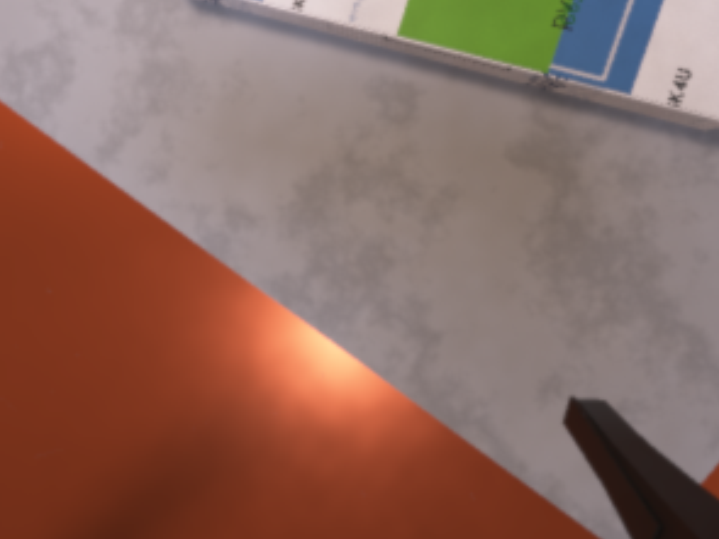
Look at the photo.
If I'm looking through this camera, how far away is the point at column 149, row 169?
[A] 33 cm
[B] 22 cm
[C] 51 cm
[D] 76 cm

A

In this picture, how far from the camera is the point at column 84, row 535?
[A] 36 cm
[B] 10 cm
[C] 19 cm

A

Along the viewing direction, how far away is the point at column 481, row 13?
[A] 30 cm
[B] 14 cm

A

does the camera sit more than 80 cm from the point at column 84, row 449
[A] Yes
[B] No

B

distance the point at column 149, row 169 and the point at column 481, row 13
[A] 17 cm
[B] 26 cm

A

